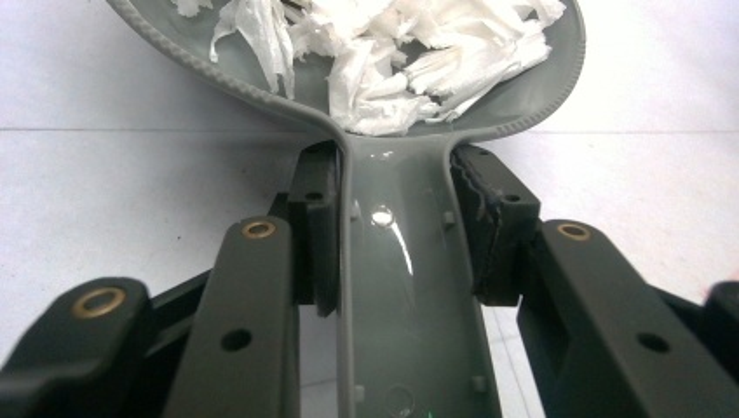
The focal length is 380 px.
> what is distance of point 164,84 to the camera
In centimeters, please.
14.2 cm
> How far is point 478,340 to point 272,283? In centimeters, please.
4.5 cm
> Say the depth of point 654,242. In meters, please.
0.180 m
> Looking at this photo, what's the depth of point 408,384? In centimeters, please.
7.4 cm
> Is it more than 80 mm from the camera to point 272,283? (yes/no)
no
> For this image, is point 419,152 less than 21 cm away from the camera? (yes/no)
yes
